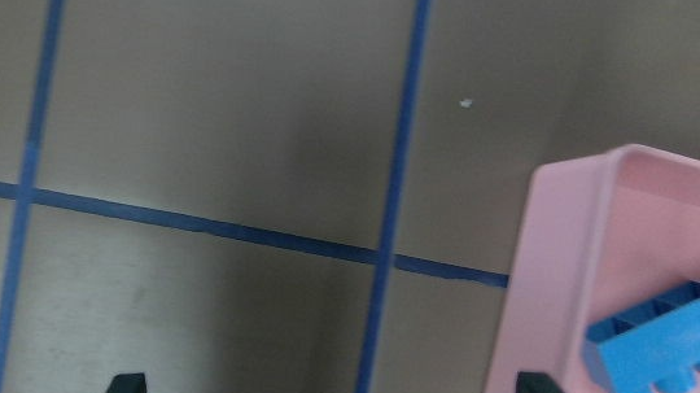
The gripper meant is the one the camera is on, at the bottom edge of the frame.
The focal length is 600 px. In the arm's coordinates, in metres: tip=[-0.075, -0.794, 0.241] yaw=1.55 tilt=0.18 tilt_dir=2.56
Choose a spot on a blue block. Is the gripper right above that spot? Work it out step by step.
Blue block: at (643, 348)
Spot straight below the gripper: (276, 264)
Gap right in the picture ≈ 0.234 m
Gap up in the picture ≈ -0.056 m
Picture right, in the arm's axes = (cos(yaw), sin(yaw)) = (cos(1.55), sin(1.55)) = (0.021, 1.000)
Picture up, in the arm's axes = (-sin(yaw), cos(yaw)) = (-1.000, 0.021)
Move = gap right × picture right + gap up × picture up = 0.234 × (0.021, 1.000) + (-0.056) × (-1.000, 0.021) = (0.061, 0.233) m
Goal = tip + move = (-0.075, -0.794) + (0.061, 0.233) = (-0.014, -0.561) m
Distance to move = √(0.061² + 0.233²) = 0.241 m
Lined up (within 0.02 m)? 0.241 ≥ 0.02, so no
